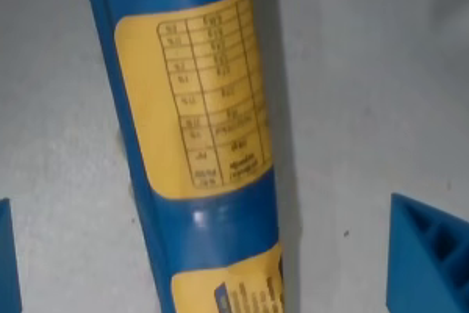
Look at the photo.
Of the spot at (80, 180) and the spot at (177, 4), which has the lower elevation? the spot at (80, 180)
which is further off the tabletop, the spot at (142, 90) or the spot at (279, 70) the spot at (142, 90)
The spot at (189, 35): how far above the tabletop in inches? 1.1 in
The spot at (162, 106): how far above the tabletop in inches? 1.0 in
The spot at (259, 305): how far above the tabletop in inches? 1.0 in
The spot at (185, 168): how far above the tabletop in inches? 1.1 in
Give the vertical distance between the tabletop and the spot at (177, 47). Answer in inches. 1.1 in
